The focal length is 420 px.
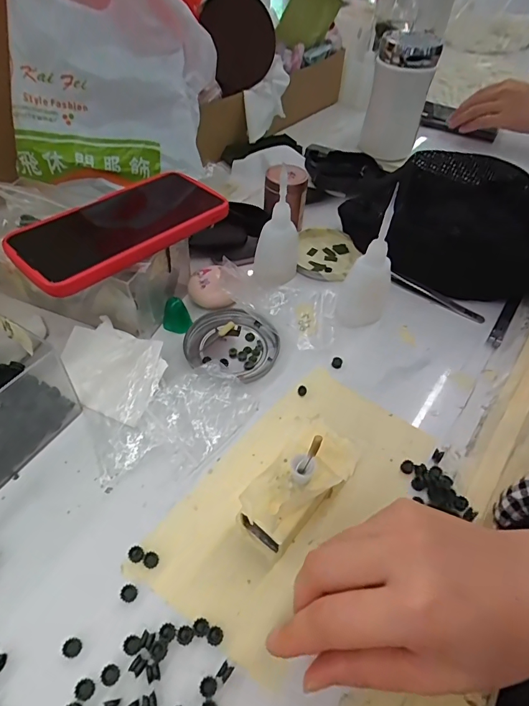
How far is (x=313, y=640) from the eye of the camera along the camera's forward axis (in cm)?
18.3

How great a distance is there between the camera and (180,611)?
0.759 feet

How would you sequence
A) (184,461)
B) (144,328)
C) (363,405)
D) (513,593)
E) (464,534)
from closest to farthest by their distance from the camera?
1. (513,593)
2. (464,534)
3. (184,461)
4. (363,405)
5. (144,328)

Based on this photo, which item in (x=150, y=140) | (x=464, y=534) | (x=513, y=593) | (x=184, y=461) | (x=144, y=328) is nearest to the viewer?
(x=513, y=593)

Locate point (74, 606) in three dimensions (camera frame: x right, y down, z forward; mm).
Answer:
(-107, 142, 233)

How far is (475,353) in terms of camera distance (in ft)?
1.213

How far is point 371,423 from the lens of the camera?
0.318m

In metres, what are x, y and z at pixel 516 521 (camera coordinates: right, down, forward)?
(0.150, 0.100, 0.248)

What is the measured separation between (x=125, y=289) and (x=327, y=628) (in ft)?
0.819

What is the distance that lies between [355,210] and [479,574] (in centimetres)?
35.4

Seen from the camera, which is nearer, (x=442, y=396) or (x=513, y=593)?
(x=513, y=593)

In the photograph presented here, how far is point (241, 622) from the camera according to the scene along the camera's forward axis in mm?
231

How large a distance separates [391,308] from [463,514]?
0.194 metres

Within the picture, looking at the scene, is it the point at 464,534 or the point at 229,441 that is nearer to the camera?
the point at 464,534

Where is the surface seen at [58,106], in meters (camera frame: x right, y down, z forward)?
(-0.205, -0.246, 0.415)

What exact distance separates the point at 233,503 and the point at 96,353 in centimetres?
16.1

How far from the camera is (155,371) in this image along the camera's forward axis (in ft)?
1.020

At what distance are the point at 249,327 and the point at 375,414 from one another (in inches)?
5.25

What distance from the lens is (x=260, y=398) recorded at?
12.81 inches

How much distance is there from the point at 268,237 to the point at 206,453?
0.208m

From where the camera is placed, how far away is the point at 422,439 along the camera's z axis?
1.018 feet

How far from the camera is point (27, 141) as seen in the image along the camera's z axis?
410mm

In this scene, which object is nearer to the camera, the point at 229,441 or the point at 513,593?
the point at 513,593
